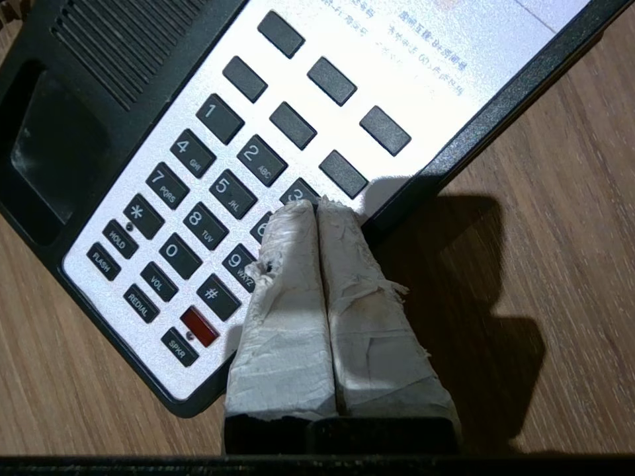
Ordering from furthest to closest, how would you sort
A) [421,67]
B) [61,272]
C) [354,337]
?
[61,272] → [421,67] → [354,337]

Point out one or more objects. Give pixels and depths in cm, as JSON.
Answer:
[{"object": "keys", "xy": [206, 229], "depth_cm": 14.9}]

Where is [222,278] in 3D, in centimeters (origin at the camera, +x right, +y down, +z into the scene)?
(-3.5, 1.5, 15.1)

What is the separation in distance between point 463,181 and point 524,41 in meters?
0.056

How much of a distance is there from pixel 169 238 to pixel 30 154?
0.084m

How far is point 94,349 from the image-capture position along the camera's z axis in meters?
0.197

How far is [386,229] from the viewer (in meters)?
0.137

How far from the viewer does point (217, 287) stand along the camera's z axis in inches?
5.98

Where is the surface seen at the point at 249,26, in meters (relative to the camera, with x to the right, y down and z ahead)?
(-0.022, -0.069, 0.136)

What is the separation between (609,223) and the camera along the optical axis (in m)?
0.162

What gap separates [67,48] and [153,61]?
0.038 meters

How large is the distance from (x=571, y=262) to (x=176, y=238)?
0.146 m

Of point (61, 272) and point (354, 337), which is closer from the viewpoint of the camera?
point (354, 337)

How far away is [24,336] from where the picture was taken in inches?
8.04

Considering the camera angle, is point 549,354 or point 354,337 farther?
point 549,354

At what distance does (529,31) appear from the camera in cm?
12.3

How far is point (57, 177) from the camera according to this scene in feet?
0.570

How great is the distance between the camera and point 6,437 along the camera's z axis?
0.213 metres
